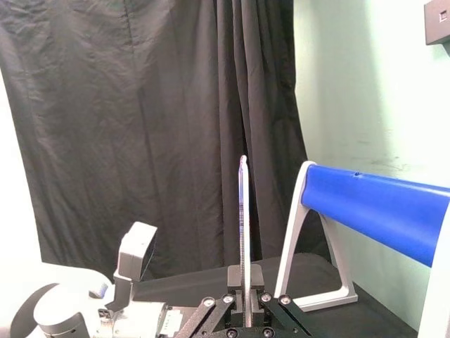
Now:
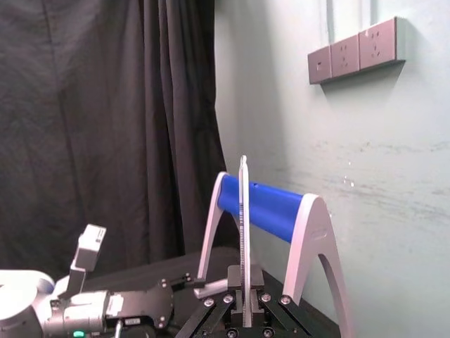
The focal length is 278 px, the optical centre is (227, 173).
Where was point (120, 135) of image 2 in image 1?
[195, 129]
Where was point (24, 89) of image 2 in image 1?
[110, 90]
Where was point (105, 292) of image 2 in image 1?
[162, 304]
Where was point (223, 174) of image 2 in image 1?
[309, 163]
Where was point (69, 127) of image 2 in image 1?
[147, 123]
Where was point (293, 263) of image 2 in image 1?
[440, 301]
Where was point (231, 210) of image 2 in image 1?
[319, 209]
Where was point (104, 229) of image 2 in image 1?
[155, 228]
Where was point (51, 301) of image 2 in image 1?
[99, 311]
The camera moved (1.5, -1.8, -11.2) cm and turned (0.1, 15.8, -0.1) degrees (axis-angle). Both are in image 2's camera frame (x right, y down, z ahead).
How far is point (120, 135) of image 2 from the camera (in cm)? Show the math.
In image 1: (195, 129)
Lens distortion: small
Without the rotation = (195, 129) rotated by (-0.1, -15.8, 0.1) degrees = (113, 126)
Disparity in y = 126 - 135 = -9 px, too small to triangulate
Estimated depth: about 120.8 cm
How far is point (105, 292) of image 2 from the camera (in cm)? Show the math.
In image 1: (162, 304)
Lens distortion: small
Without the rotation = (162, 304) rotated by (-0.1, -15.8, 0.1) degrees = (73, 319)
Disparity in x = 73 - 105 = -32 px
Pixels from centre = 73 - 227 = -154 px
Depth = (focal length * move right - pixels from centre * move ahead) / disparity = (278 * 1.5 - (-154) * (-11.2)) / (-32) = (417 - 1724.8) / (-32) = -1307.8 / (-32) = 40.9 cm
